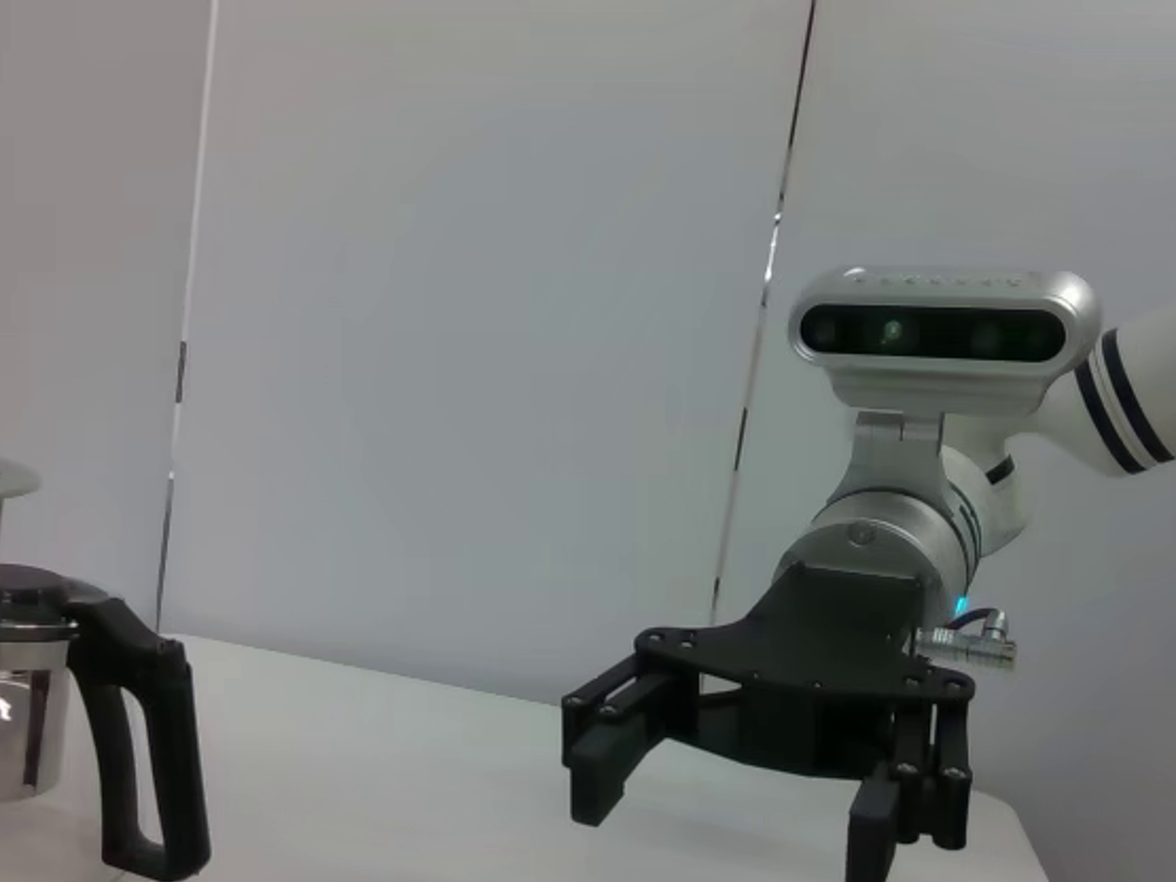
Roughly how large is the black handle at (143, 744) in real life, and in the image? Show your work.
Physical size ≈ 10.8 cm
Edges: (118, 601), (167, 880)
Size in pixels = √((167 − 118)² + (880 − 601)²) = 283 px
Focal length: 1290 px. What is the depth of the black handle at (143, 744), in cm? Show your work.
Depth = focal length × physical size ÷ size in pixels = 1290 × 10.8 ÷ 283 = 49.2 cm
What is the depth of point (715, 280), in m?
0.83
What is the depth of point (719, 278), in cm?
82.9
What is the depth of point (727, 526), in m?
0.85
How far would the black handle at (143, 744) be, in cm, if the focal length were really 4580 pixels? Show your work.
Depth = focal length × physical size ÷ size in pixels = 4580 × 10.8 ÷ 283 = 174.8 cm
